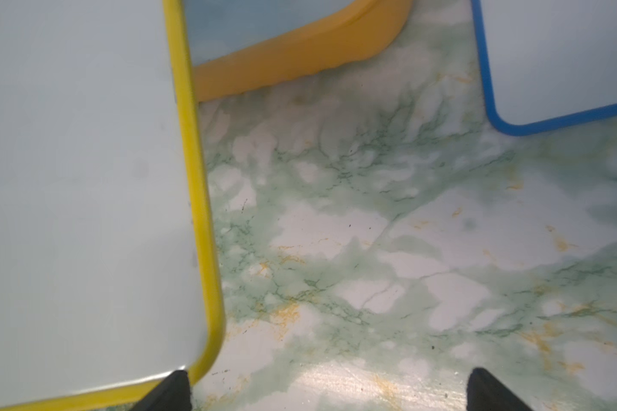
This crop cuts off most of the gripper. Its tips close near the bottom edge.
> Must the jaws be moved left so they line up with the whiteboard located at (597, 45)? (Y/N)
N
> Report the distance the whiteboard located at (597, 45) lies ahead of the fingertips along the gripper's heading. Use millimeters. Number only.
139
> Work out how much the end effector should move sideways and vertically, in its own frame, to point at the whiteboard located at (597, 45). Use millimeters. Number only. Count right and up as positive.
167, 101
